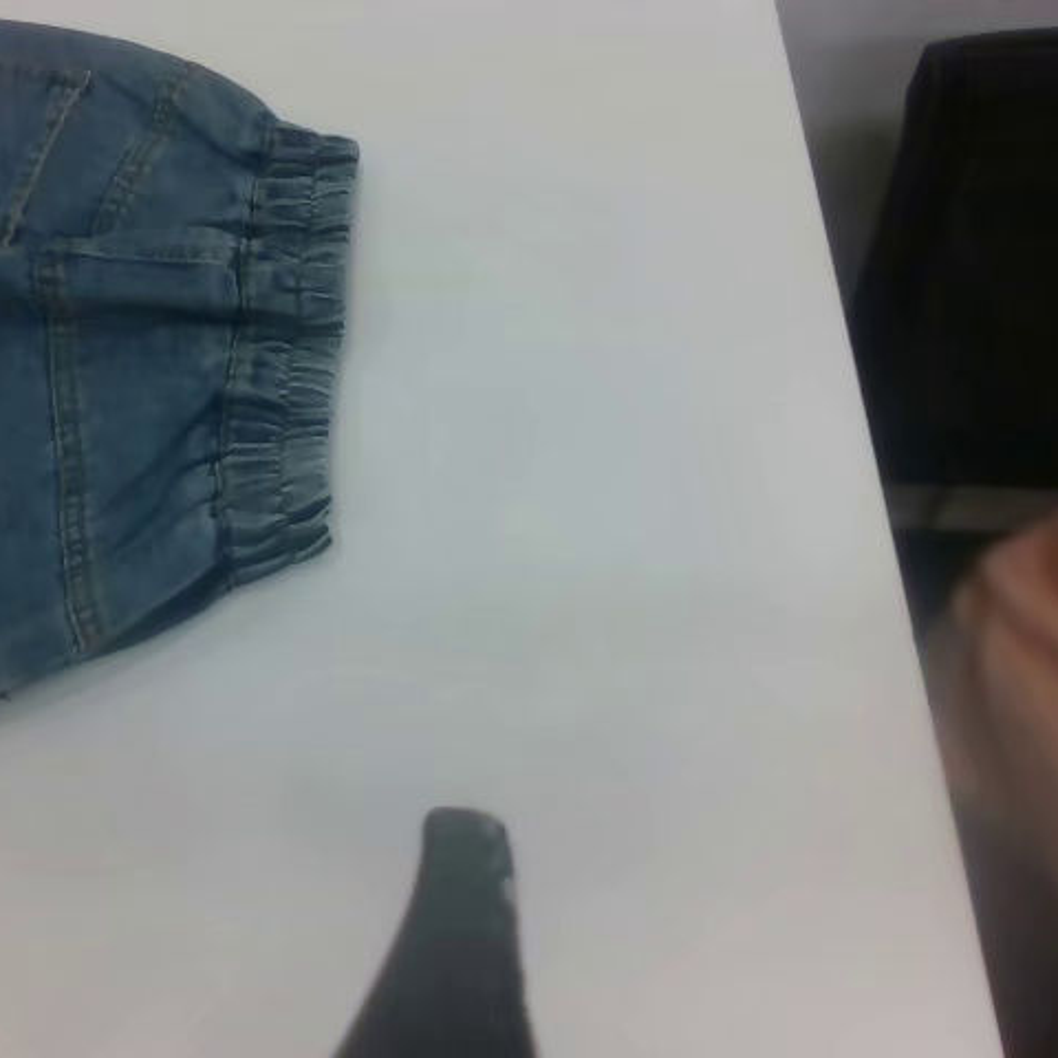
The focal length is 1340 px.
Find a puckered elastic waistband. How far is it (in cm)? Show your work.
Position in the image: (272, 512)
Edge pixels: (235, 351), (336, 359)
Size in the image = sqrt((336 - 235)**2 + (359 - 351)**2) = 101 px
Real size ~ 4.0 cm
Depth = focal length * real size / size in the image = 1340 * 4.0 / 101 = 53.1 cm
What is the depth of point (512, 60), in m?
0.644
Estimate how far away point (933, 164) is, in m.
0.766
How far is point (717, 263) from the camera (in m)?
0.571
